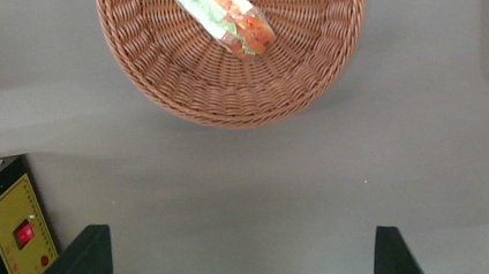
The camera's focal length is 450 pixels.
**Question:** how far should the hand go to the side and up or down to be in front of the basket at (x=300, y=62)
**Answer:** 3.9 centimeters to the right and 2.1 centimeters up, roughly.

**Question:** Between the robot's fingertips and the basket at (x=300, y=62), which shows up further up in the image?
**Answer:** The basket at (x=300, y=62) is further up in the image.

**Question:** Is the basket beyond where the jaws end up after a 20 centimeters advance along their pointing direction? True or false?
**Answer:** True

